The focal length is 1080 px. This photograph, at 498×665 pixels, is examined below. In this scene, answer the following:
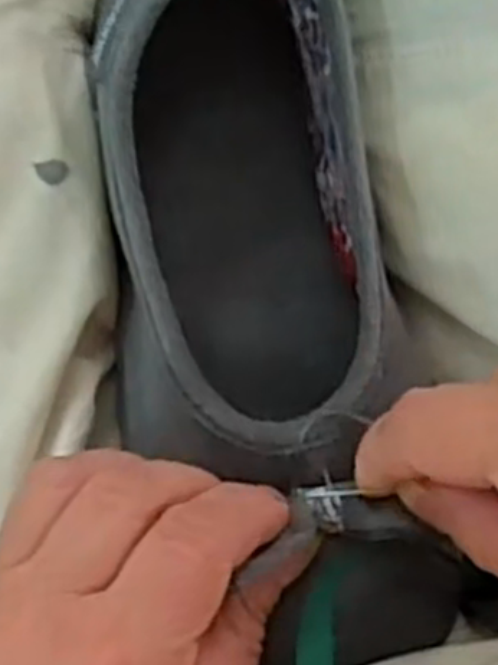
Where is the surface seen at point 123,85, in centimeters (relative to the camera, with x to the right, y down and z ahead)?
(-3.5, -6.9, 30.2)

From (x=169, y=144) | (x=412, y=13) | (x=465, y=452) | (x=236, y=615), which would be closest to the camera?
(x=465, y=452)

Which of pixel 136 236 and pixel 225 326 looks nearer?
pixel 136 236

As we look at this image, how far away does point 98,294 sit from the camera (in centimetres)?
32.2

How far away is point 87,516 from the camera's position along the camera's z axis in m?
0.26

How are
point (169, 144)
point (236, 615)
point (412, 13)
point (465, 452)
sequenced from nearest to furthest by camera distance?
point (465, 452)
point (236, 615)
point (412, 13)
point (169, 144)

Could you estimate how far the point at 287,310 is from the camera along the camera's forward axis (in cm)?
34.8

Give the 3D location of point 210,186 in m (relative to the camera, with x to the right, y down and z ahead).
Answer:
(-0.013, -0.048, 0.353)

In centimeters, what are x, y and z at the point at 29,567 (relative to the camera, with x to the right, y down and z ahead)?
(-5.3, 5.7, 26.1)

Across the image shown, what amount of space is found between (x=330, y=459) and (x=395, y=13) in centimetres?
13.3

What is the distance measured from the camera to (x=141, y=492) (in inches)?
10.55

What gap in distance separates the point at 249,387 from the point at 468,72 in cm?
11.5

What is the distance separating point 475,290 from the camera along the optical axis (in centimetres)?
33.1

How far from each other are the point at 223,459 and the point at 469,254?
0.322ft

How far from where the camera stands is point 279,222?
35.5 cm

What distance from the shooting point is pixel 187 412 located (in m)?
0.31

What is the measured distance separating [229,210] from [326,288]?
0.04m

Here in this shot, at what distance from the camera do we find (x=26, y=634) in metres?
0.25

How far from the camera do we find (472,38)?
315mm

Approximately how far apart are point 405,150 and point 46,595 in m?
0.17

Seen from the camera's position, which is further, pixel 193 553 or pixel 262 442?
pixel 262 442

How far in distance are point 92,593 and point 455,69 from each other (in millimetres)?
181

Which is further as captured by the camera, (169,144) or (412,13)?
(169,144)
